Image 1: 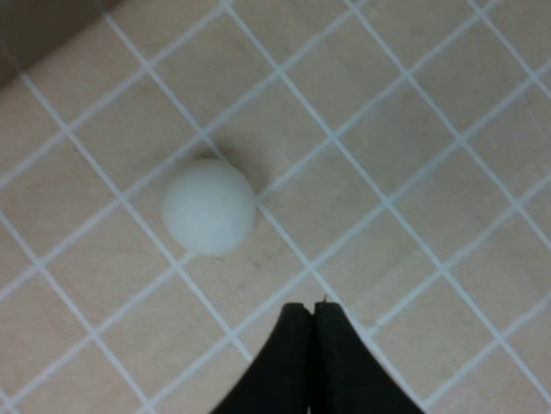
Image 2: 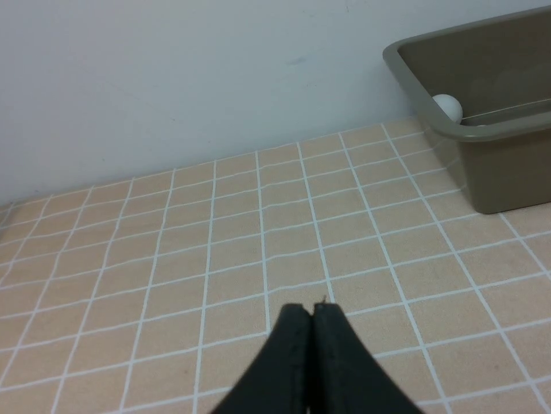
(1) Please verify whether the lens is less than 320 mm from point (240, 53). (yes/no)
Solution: no
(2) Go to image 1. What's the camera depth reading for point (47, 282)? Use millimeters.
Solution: 239 mm
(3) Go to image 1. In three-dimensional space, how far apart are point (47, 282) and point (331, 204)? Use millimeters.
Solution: 133 mm
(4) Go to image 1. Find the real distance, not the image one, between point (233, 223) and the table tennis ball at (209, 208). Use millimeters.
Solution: 11 mm
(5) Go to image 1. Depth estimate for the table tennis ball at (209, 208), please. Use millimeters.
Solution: 205 mm
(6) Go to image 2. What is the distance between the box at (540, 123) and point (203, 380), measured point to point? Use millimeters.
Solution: 271 mm
